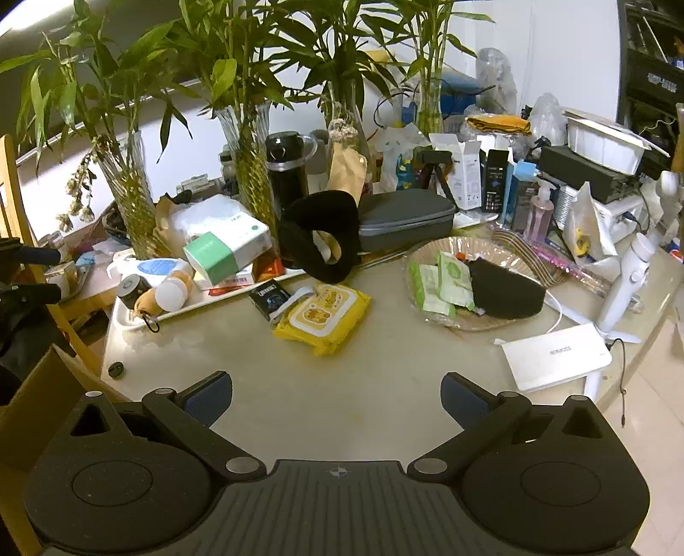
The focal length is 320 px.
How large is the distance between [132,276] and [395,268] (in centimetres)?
50.6

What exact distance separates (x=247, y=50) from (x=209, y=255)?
367 mm

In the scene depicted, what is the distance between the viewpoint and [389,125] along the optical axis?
1134mm

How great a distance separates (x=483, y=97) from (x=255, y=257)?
1.157m

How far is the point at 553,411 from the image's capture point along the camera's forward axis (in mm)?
73

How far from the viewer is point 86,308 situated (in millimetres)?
738

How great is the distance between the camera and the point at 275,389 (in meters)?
0.397

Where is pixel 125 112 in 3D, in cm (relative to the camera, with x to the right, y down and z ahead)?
(-39.3, -34.0, 42.2)

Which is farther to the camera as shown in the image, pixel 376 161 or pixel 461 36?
pixel 461 36

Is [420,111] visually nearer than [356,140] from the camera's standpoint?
No

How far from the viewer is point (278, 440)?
0.342m

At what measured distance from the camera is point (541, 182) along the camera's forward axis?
53.3cm

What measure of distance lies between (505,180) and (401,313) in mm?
433

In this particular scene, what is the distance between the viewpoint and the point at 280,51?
0.517 metres

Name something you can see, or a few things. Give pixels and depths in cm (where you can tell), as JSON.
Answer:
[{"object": "black flask", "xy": [287, 170], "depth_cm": 47.4}, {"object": "black soft pouch", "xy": [505, 288], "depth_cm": 42.4}, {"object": "white gimbal", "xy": [629, 278]}, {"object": "yellow wet-wipe pack", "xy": [323, 314], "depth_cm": 44.1}, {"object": "grey case", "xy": [404, 218], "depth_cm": 55.0}, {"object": "white power bank", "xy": [555, 357], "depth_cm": 35.1}]

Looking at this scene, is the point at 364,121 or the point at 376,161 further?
the point at 364,121

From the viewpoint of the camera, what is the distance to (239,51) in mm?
415

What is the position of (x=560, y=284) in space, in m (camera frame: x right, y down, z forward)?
(0.412, -0.023, 0.491)
